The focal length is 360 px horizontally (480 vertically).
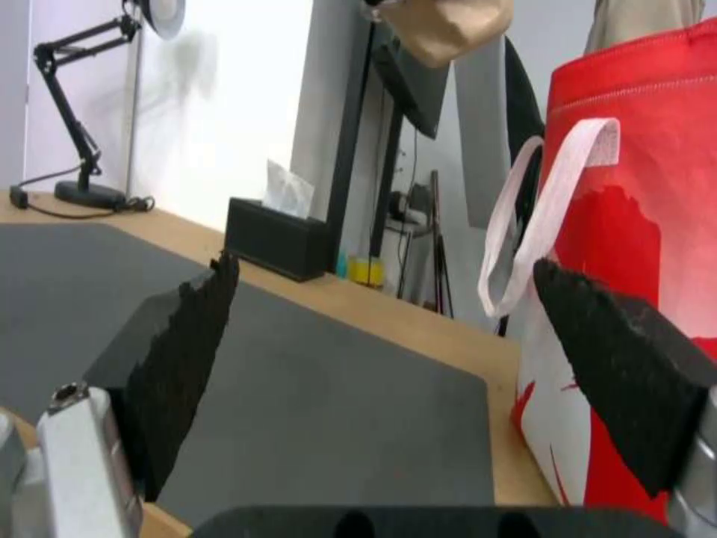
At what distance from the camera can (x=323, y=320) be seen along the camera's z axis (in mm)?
586

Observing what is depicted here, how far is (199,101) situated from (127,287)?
609mm

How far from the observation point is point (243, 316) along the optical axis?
1.757ft

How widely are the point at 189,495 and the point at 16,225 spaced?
63.2cm

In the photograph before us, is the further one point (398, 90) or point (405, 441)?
point (398, 90)

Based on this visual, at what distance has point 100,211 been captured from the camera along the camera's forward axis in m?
0.854

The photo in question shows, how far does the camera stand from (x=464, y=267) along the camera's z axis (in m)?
2.969

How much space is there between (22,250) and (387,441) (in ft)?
1.916

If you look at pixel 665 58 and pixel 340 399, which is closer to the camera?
pixel 665 58

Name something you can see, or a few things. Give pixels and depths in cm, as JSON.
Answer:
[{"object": "bag", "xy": [635, 187], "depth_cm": 21.5}]

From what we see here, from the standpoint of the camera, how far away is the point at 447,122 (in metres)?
2.933

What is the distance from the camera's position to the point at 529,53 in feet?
8.729

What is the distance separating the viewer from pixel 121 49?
102.2 centimetres

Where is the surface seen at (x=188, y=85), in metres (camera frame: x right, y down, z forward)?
(-0.480, -0.390, 1.005)

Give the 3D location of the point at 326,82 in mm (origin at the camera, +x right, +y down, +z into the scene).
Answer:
(-96, -394, 1003)

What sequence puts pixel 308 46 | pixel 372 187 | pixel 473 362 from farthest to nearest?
pixel 372 187, pixel 308 46, pixel 473 362

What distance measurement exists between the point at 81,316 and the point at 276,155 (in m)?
0.579

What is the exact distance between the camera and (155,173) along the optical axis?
106.3cm
